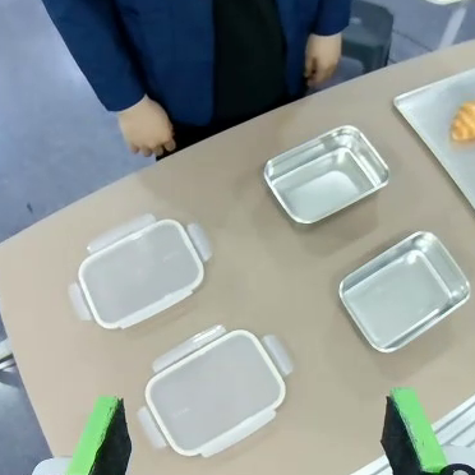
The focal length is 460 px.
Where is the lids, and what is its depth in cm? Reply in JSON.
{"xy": [215, 391], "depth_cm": 66.2}
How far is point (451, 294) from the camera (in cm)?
68.8
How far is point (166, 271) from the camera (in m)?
0.713
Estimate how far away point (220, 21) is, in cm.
63.0
